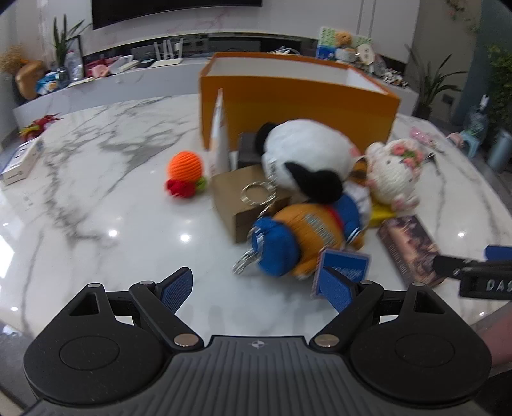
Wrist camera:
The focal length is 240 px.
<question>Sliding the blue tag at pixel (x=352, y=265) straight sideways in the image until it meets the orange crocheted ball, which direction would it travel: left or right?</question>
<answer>left</answer>
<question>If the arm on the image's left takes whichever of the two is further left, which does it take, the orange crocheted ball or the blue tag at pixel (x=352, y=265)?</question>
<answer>the orange crocheted ball</answer>
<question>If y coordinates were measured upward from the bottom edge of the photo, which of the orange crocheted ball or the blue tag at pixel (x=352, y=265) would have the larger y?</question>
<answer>the orange crocheted ball</answer>
